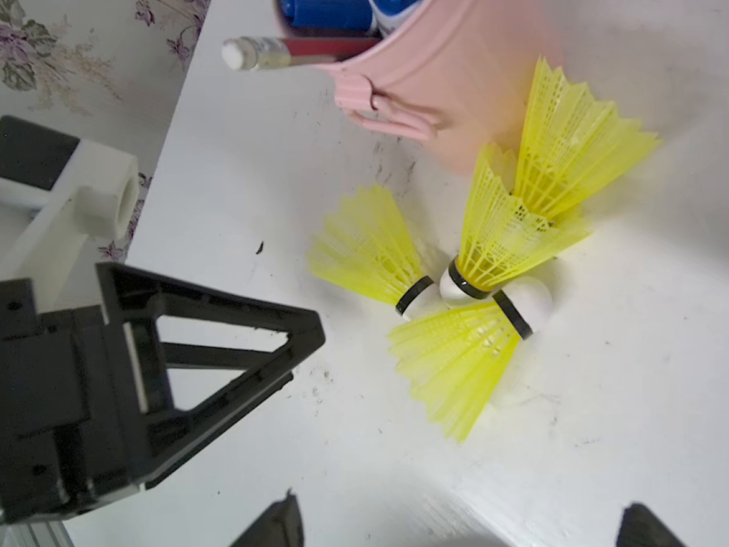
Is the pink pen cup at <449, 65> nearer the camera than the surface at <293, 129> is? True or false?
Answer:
True.
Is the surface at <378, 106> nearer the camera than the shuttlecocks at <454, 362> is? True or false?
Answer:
True.
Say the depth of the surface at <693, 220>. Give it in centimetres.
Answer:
16 cm.
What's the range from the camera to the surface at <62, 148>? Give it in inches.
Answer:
8 in.
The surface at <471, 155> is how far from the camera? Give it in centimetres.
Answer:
20 cm.
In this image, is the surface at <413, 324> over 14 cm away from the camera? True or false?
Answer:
True.
